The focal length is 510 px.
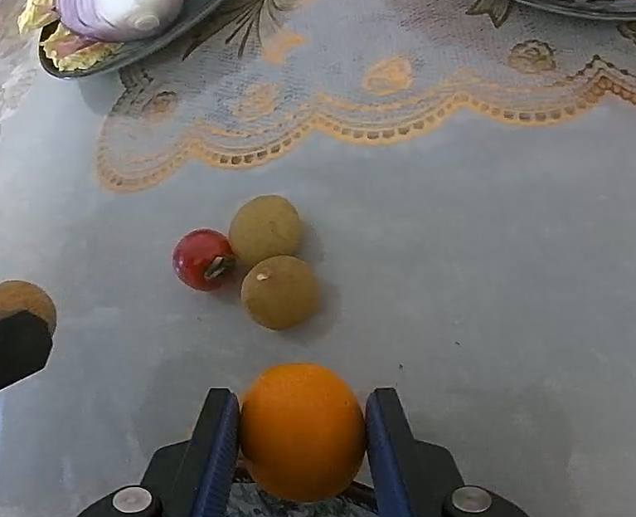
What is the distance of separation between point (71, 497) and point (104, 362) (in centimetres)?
6.2

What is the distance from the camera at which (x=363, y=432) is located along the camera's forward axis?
0.12m

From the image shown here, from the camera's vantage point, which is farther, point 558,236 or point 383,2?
point 383,2

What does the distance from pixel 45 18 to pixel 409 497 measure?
322mm

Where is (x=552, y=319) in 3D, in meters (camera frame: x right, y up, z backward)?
(0.073, -0.019, -0.147)

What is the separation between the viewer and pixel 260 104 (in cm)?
21.6

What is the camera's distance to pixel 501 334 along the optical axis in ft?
0.49

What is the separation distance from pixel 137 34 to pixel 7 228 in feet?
0.44

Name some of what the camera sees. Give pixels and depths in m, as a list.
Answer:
- round orange citrus fruit (303,431): 0.109 m

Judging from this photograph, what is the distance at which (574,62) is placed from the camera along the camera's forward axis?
0.17 m

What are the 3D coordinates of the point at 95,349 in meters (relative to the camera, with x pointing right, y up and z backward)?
(-0.096, -0.039, -0.203)

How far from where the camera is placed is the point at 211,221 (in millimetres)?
203

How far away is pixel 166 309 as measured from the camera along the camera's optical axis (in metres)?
0.20

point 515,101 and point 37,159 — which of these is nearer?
point 515,101

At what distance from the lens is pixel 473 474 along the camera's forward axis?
0.456ft

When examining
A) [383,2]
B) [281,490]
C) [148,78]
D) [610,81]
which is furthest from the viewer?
[148,78]

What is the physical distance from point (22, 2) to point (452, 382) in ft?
1.57

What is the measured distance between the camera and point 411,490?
0.08 metres
